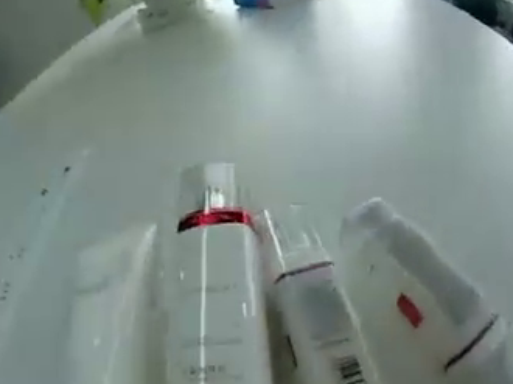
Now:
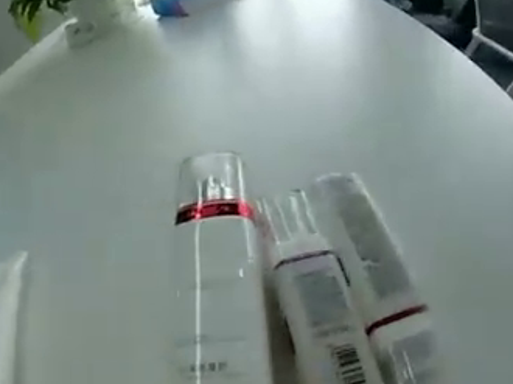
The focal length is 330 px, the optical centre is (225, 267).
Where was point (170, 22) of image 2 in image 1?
[250, 13]
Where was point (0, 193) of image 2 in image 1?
[90, 166]
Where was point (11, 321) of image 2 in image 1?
[136, 313]
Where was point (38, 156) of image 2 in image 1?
[136, 129]
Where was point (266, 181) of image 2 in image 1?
[434, 176]
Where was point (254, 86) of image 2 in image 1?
[384, 81]
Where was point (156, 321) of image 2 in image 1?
[356, 315]
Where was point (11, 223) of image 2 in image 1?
[114, 197]
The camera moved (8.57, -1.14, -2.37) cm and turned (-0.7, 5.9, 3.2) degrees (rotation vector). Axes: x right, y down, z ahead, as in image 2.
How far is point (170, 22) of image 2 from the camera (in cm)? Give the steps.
Same point in image 1: (250, 13)
Lens distortion: too large to triangulate
Depth ≈ 50.3 cm
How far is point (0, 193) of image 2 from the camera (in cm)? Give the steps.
Same point in image 1: (90, 166)
Lens distortion: too large to triangulate
Depth ≈ 30.5 cm
